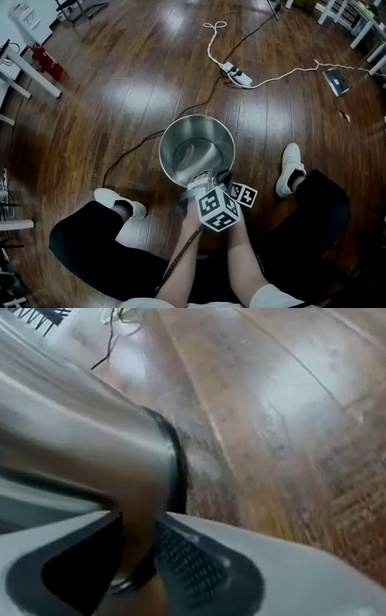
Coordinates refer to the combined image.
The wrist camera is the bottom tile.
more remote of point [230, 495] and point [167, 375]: point [167, 375]
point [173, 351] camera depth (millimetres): 248
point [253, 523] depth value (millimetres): 142
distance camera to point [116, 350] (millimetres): 361
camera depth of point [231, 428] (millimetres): 172
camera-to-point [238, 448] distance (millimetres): 165
